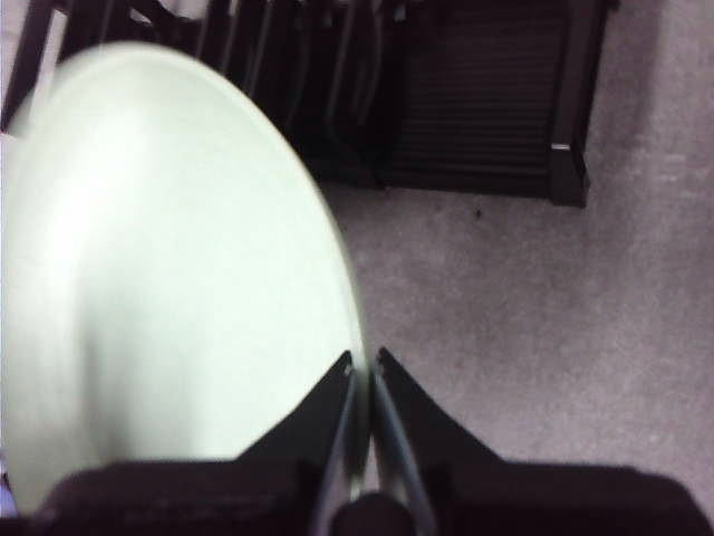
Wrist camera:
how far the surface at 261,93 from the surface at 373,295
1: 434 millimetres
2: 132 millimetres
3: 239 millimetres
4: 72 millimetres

2: 132 millimetres

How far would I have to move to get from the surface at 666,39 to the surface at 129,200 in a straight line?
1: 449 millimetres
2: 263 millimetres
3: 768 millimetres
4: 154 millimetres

2: 263 millimetres

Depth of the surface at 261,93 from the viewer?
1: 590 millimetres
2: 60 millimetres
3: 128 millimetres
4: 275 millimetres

4: 275 millimetres

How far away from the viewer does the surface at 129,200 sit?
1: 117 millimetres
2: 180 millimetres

2: 180 millimetres

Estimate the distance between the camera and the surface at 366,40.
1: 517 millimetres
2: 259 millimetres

2: 259 millimetres

